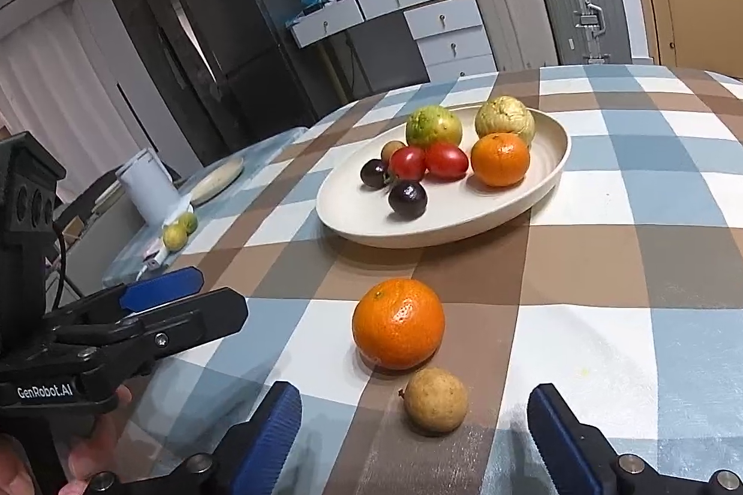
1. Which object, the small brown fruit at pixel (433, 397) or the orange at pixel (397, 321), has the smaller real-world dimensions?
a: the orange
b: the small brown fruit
b: the small brown fruit
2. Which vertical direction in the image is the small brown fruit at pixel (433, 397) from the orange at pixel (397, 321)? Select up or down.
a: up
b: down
b: down
